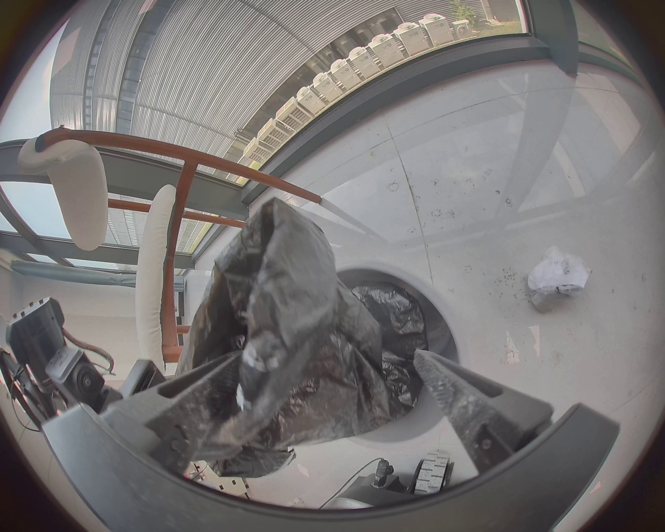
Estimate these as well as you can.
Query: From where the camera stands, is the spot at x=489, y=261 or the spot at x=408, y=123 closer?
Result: The spot at x=489, y=261
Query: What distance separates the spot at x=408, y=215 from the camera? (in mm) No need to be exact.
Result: 389 millimeters
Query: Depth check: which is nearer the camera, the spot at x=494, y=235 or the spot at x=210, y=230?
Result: The spot at x=494, y=235
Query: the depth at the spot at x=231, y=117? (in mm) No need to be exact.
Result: 479 millimeters
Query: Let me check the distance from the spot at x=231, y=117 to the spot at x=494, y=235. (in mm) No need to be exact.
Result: 850 millimeters
